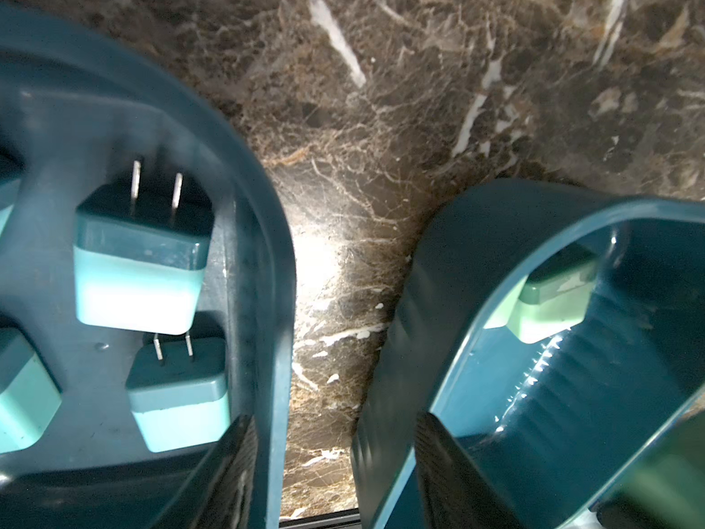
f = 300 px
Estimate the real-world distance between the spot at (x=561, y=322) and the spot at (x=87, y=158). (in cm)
Close to 22.4 cm.

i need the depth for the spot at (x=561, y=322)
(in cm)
Close to 16.7 cm.

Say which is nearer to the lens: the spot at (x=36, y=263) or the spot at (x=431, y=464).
Closer: the spot at (x=431, y=464)

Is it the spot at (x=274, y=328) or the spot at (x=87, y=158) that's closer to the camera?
Going with the spot at (x=274, y=328).

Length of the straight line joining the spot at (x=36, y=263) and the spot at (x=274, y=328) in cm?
I'd say 11.4 cm.

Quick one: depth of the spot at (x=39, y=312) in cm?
Approximately 12.4 cm.

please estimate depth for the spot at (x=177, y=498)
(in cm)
Its depth is about 6.3 cm.

